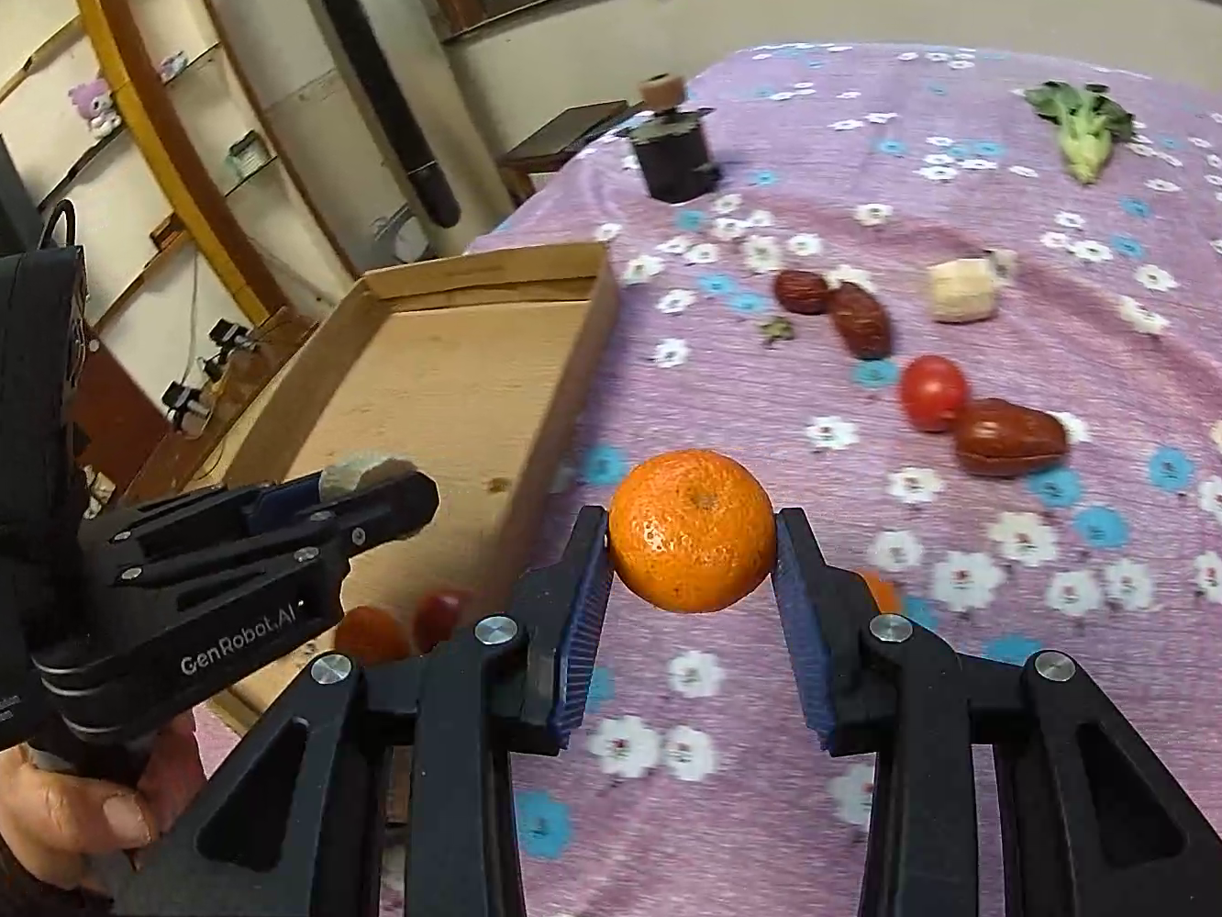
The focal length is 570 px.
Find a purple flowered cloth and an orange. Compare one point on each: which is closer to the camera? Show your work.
Purple flowered cloth: pixel (1134, 306), depth ≈ 19.7 cm
Orange: pixel (691, 521), depth ≈ 10.9 cm
Compare the depths: 10.9 < 19.7
Closer to the camera: orange
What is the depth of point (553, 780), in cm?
15.6
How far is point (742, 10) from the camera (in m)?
1.21
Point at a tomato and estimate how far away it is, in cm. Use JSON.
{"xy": [936, 388], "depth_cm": 20.5}
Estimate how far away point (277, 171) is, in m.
1.47
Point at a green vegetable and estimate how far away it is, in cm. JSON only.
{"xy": [1088, 119], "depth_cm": 32.4}
